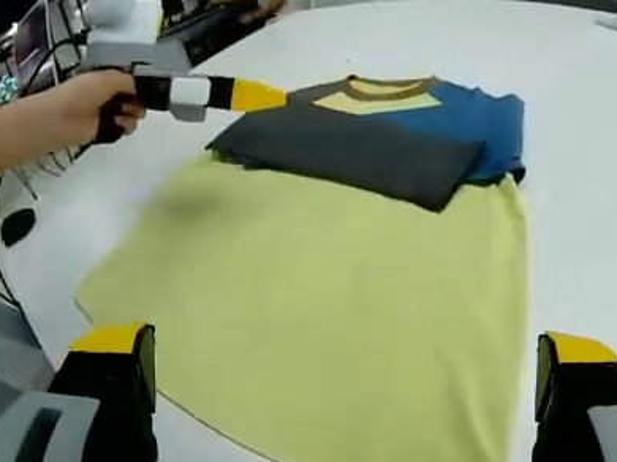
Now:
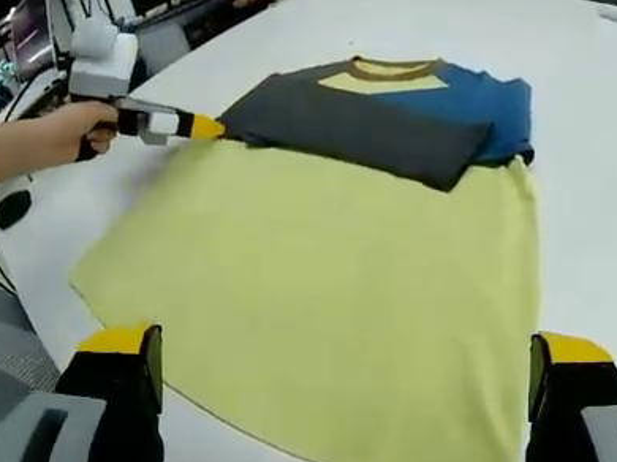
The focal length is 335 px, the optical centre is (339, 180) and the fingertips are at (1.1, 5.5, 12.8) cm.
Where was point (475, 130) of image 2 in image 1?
[467, 149]
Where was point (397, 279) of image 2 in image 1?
[388, 297]
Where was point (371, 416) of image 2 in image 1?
[360, 429]
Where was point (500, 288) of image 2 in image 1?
[489, 304]
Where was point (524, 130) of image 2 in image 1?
[515, 147]
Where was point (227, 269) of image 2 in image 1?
[226, 288]
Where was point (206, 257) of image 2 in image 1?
[207, 275]
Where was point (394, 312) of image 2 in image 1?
[384, 329]
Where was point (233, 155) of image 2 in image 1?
[231, 178]
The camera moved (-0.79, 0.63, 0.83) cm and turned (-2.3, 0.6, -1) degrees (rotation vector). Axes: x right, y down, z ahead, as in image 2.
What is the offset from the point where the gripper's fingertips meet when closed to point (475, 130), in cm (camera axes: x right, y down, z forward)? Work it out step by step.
In image 1: (467, 149)
Lens distortion: too large to triangulate
Depth: about 27.8 cm
Right of the camera: about 12.1 cm
Down from the camera: about -4.5 cm
Offset = (right, down, depth) - fingertips = (12.1, -4.5, 27.8) - (1.1, 5.5, 12.8) = (11.0, -10.0, 15.0) cm
Would the fingertips close on that exact spot? no
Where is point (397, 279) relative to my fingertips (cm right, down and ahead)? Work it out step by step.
In image 1: (388, 297)
Lens distortion: small
With the camera's turn undone = (388, 297) rotated by (2.3, -0.6, 1) degrees = (382, 283)
Disparity in x = 382 - 397 = -15 px
Pixels from centre = 382 - 339 = 43 px
Depth = (focal length * move right - pixels from centre * move ahead) / disparity = (335 * (-0.79) - 43 * 0.83) / (-15) = (-264.65 - 35.69) / (-15) = -300.34 / (-15) = 20.0 cm
Right of the camera: about 3.7 cm
Down from the camera: about 6.2 cm
Offset = (right, down, depth) - fingertips = (3.7, 6.2, 20.0) - (1.1, 5.5, 12.8) = (2.6, 0.7, 7.2) cm
Would the fingertips close on that exact spot? no
